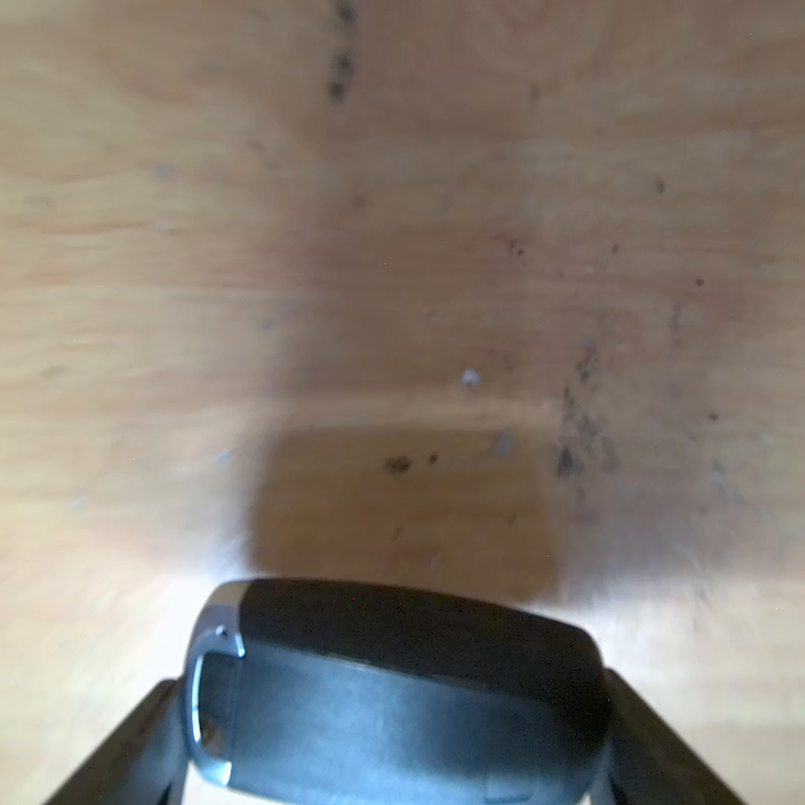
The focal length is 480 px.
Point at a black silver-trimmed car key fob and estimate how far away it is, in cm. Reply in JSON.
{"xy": [374, 701], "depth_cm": 7.8}
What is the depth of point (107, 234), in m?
0.095
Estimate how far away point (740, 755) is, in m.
0.116
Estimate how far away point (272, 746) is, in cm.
8.0
